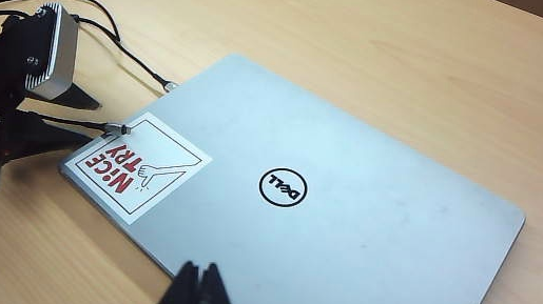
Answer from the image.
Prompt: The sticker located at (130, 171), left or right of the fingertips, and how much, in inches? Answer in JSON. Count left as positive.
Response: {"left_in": 3.8}

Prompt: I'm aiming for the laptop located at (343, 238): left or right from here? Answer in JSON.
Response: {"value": "right"}

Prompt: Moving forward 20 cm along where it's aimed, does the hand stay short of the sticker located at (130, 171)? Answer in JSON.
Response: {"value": true}

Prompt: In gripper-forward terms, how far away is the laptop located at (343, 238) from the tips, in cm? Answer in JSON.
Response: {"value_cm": 19.5}

